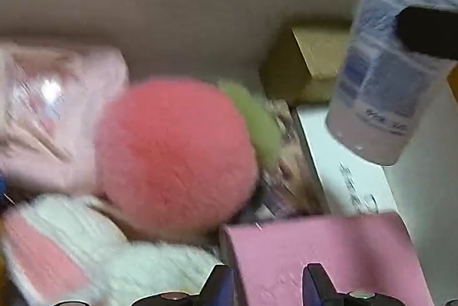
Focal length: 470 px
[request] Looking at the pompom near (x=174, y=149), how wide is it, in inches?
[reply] 2.9 inches
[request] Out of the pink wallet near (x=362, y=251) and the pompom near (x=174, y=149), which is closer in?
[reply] The pompom
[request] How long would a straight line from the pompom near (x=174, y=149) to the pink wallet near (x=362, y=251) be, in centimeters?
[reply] 11.0 centimeters
